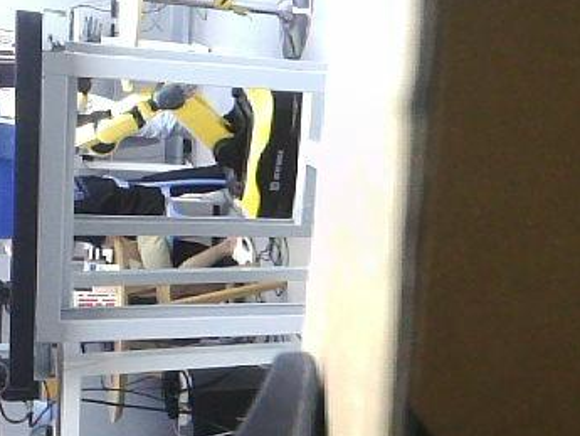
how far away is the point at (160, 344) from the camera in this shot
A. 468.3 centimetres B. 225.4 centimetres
B
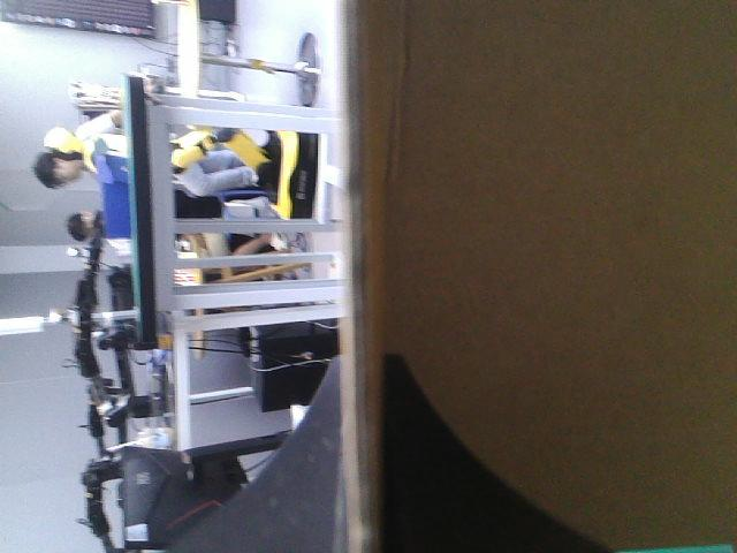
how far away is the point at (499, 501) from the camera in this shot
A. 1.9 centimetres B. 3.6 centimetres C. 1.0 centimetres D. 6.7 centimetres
D
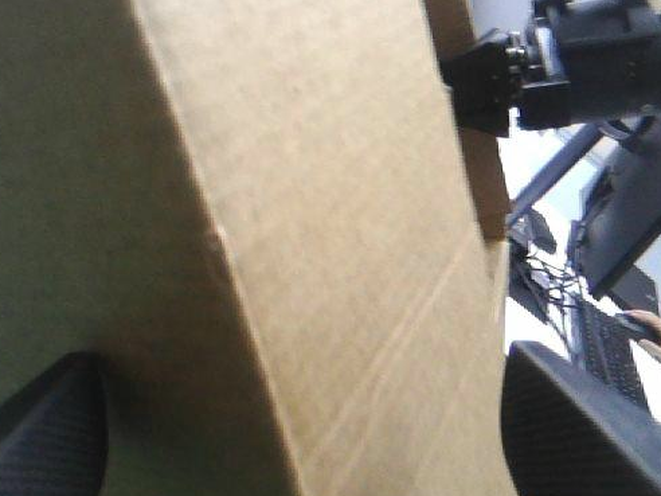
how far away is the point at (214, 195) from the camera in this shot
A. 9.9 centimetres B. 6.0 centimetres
A
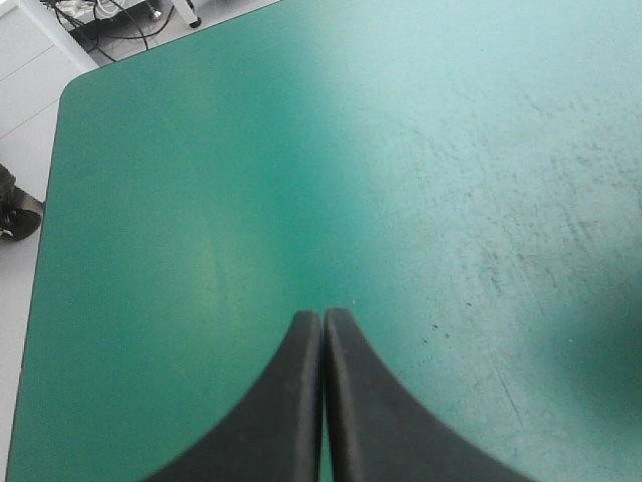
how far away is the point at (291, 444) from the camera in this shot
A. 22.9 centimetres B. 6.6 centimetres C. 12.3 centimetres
B
